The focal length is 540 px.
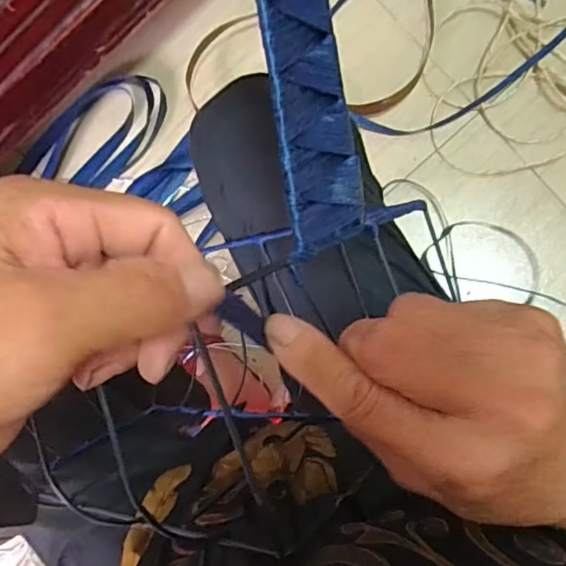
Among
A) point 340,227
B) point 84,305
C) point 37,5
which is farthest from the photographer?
point 37,5

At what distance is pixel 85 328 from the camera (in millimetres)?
146

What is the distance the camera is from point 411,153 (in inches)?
33.99

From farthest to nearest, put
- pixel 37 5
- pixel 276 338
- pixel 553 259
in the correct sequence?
1. pixel 553 259
2. pixel 37 5
3. pixel 276 338

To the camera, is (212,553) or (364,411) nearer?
(364,411)

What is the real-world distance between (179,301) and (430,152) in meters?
0.769

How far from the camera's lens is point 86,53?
78.9 centimetres

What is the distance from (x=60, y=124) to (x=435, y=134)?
2.004 ft

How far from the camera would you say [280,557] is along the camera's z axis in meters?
0.248

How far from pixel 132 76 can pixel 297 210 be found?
0.796 metres

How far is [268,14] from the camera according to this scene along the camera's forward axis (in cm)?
21.3

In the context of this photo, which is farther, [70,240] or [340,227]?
[340,227]

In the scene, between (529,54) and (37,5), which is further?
(529,54)

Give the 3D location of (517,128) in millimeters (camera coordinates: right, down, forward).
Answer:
(364, -235, 835)

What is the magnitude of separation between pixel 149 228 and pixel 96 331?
48 mm

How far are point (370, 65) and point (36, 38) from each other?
505mm

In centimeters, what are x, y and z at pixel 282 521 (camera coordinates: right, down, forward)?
(0.0, 13.0, 28.1)

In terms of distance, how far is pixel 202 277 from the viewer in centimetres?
17.8

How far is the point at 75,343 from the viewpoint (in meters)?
0.146

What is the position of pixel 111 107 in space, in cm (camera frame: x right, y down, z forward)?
(-28.2, -28.6, 93.2)

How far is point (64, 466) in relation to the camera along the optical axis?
0.457 meters

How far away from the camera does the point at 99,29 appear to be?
0.778 meters

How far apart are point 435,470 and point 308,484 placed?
14.6cm
